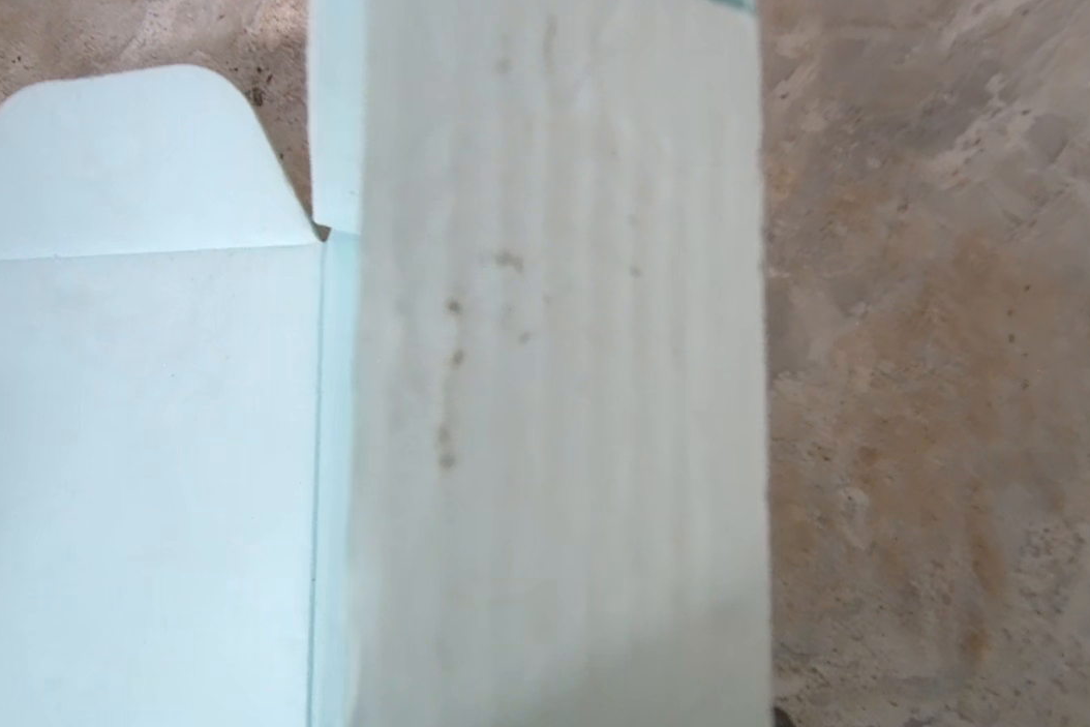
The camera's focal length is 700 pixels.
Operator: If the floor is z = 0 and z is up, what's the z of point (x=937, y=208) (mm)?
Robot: 0 mm
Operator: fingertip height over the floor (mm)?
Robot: 53 mm
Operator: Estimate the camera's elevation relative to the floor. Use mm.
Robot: 145 mm
